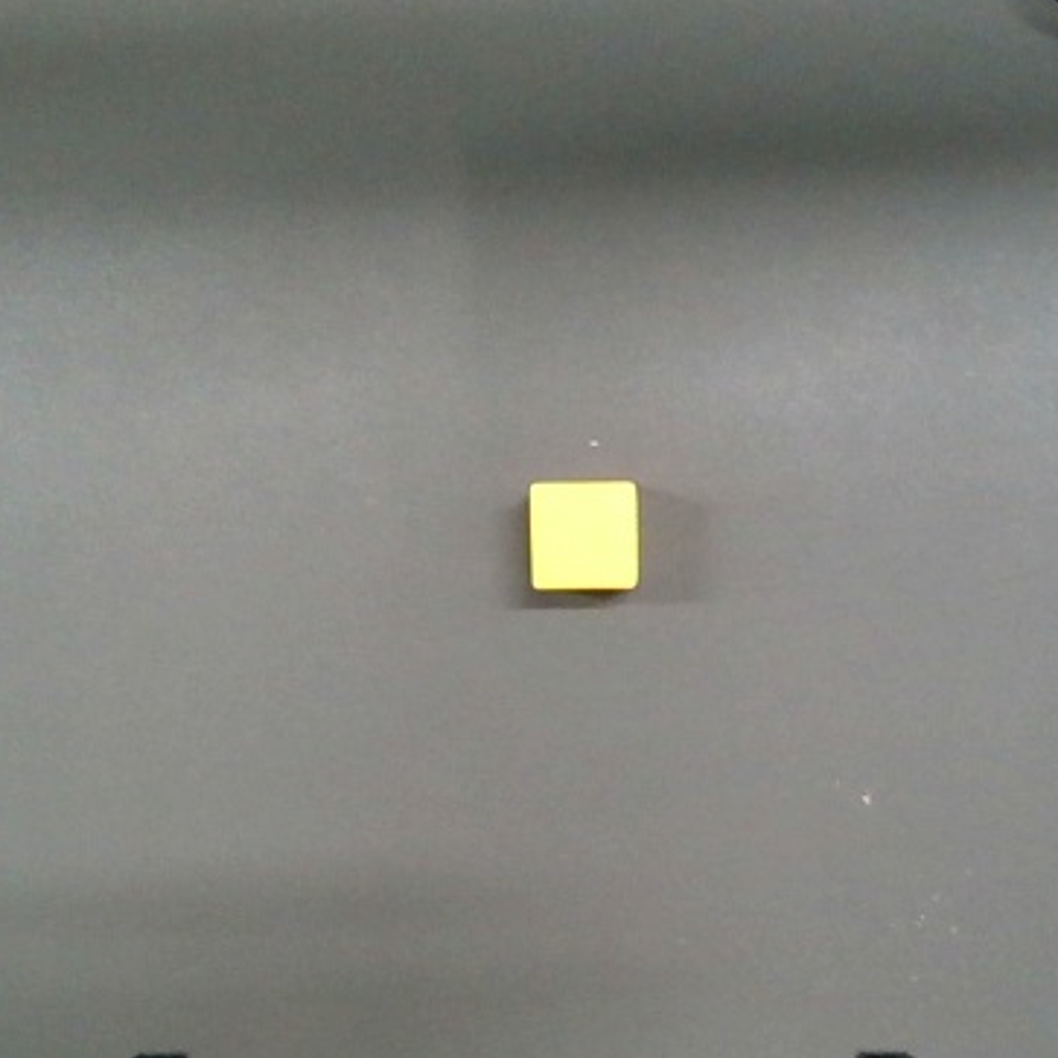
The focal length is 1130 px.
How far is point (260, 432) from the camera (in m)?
0.585
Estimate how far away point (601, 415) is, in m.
0.574
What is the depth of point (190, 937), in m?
0.629
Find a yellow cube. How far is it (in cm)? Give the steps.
Position in the image: (584, 523)
Edges: (585, 482), (585, 590)
Size in pixels = 590 - 482 = 108 px
Actual size ≈ 5.1 cm
Depth = focal length * actual size / size in pixels = 1130 * 5.1 / 108 = 53.4 cm
